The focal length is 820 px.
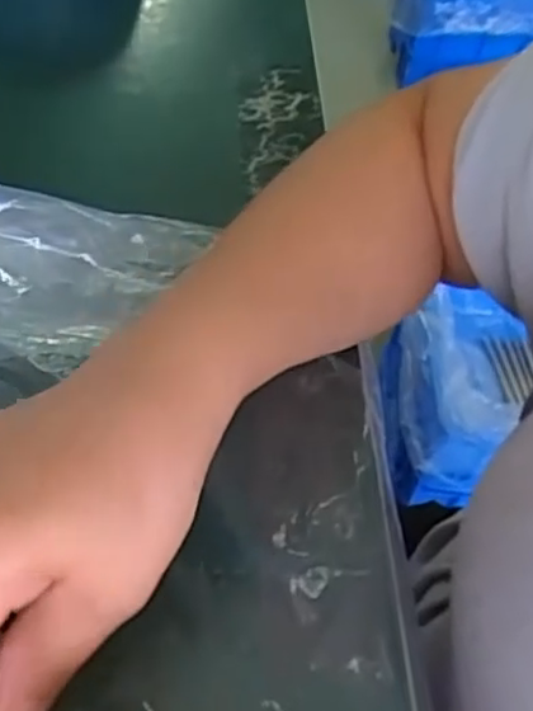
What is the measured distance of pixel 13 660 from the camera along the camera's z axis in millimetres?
243

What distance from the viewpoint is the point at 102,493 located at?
23.1cm

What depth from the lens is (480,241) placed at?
0.335 meters

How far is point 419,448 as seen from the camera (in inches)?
37.47

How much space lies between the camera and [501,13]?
5.301 feet

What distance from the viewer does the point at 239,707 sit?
0.280 meters

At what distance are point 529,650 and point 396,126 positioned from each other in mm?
223

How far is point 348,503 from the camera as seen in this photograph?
0.327m

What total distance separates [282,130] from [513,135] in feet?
0.627

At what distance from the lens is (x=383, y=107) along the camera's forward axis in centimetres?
37.5

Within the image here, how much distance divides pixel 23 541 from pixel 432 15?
1.695 metres

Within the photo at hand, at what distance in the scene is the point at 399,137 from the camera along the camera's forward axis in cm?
36.5

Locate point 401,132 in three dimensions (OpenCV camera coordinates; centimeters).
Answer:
(6.0, -10.0, 36.7)

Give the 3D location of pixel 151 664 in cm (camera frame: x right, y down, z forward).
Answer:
(-4.0, 10.4, 28.4)

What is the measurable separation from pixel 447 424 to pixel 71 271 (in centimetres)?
64.0

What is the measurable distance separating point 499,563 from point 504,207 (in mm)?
133

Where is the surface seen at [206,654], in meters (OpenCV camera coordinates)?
(-0.022, 0.101, 0.287)

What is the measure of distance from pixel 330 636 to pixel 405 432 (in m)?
0.711
